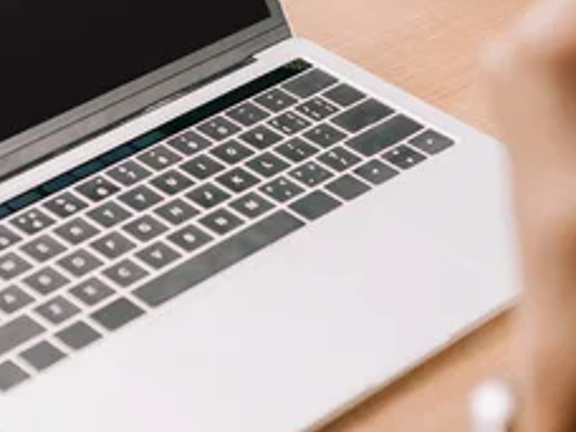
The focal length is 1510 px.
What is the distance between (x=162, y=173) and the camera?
0.88m

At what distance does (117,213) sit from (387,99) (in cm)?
20

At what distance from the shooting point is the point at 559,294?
0.58 metres

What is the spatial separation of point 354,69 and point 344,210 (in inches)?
5.9

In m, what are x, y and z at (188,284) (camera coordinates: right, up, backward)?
(-0.05, -0.04, -0.81)

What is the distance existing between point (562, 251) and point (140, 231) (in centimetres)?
33

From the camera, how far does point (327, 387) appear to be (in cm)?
76

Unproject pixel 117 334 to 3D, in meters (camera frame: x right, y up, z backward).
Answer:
(-0.09, -0.06, -0.78)

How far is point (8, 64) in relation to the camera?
88cm

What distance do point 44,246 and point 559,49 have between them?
0.36 meters

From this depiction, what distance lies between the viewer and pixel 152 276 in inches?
32.0

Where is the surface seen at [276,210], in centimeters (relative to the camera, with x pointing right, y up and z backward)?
(-1, 0, -86)

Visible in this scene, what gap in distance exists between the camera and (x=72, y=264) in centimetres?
81

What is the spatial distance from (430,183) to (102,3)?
0.23m

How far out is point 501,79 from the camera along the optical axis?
572 mm

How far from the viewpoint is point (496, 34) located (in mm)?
1061

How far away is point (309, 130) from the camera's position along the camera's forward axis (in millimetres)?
924

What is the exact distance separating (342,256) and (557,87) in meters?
0.30
